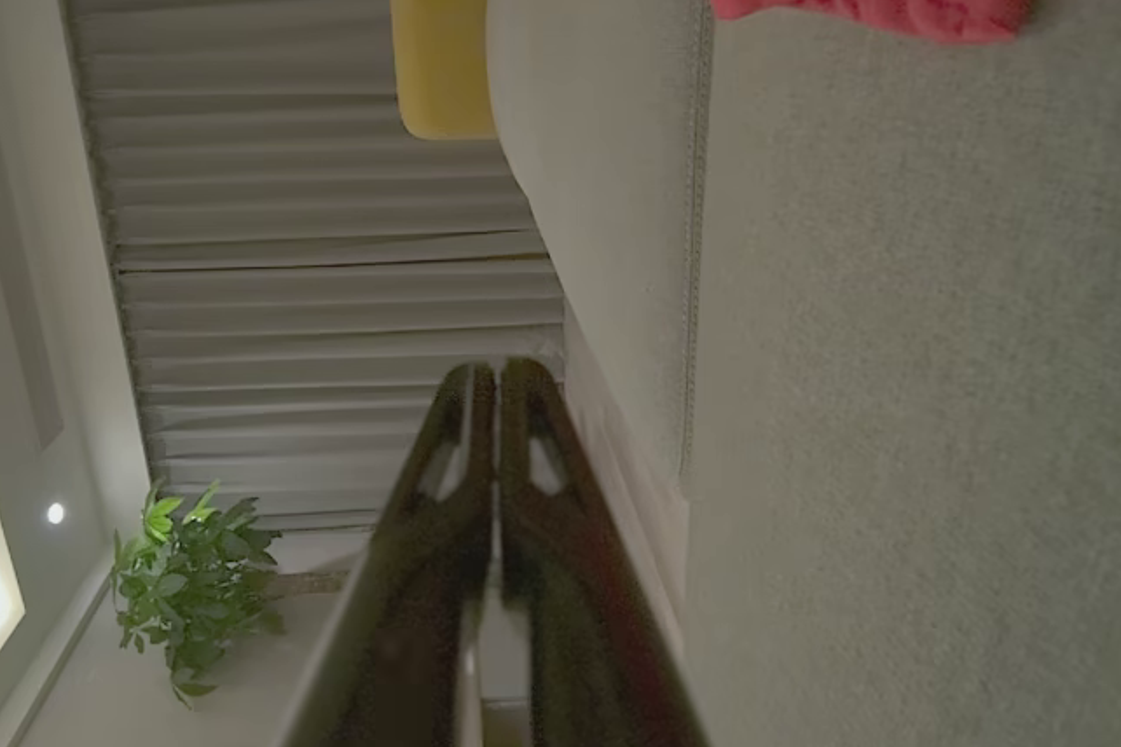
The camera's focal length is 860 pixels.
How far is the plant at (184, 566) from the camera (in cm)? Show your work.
Actual span ≈ 64.7 cm
Edges: (142, 516), (241, 634)
Span in pixels = sqrt((241 - 142)^2 + (634 - 516)^2) = 154 px
Distance = focal length * actual span / span in pixels = 860 * 64.7 / 154 = 361.3 cm
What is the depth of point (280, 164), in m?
3.727
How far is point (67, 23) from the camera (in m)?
3.489
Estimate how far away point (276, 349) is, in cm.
400.5
